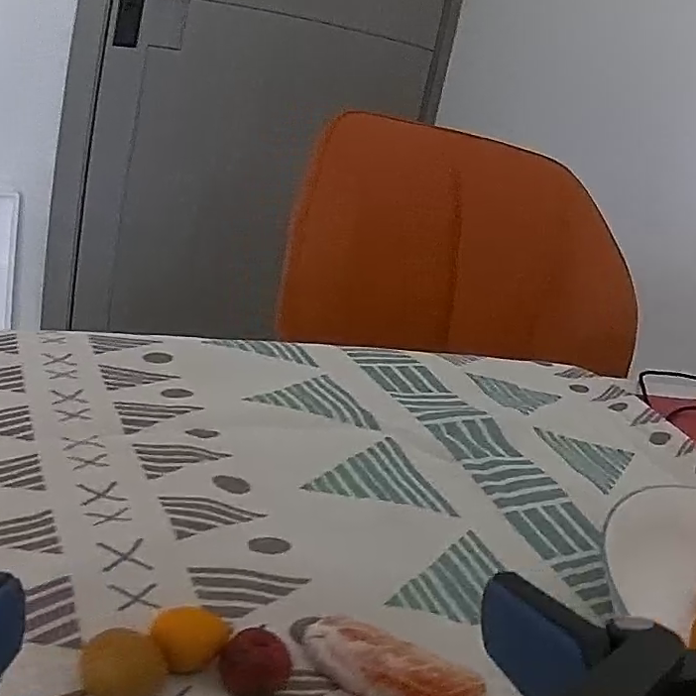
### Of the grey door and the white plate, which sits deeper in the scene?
grey door

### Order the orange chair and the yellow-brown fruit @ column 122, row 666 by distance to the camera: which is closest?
yellow-brown fruit

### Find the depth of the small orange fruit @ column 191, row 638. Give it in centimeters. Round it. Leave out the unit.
24

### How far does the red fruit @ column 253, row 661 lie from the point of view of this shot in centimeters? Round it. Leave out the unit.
23

